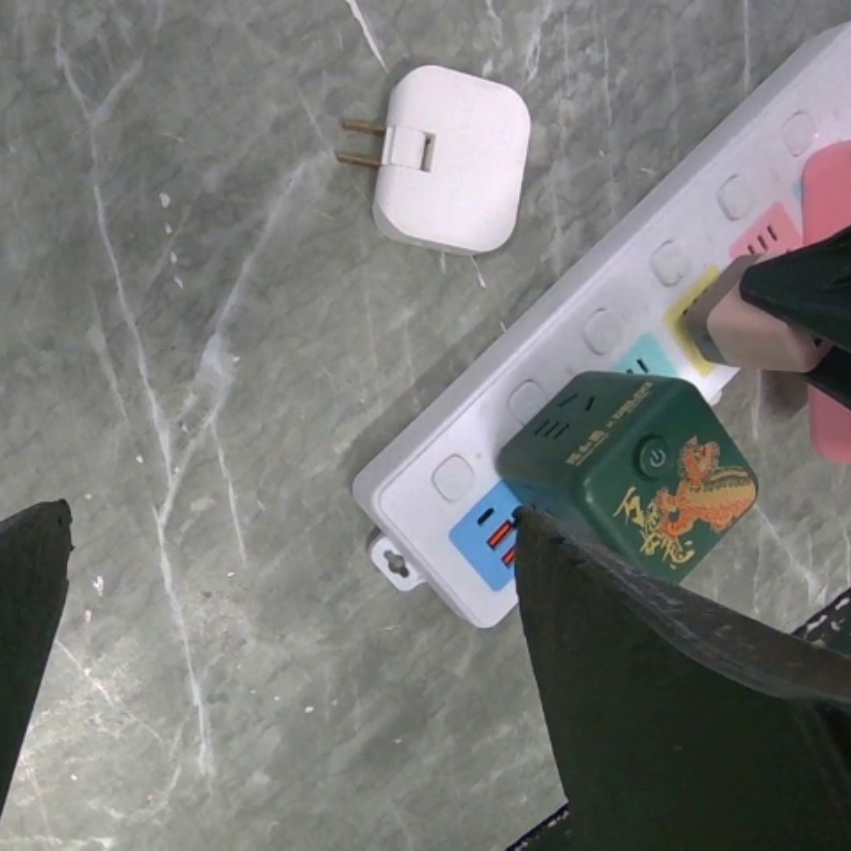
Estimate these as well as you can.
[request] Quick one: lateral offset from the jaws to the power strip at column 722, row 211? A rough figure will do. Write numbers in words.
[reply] Seventeen centimetres to the right.
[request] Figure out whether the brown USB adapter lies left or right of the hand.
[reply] Right.
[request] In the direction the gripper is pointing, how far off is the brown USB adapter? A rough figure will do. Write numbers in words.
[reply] Twelve centimetres.
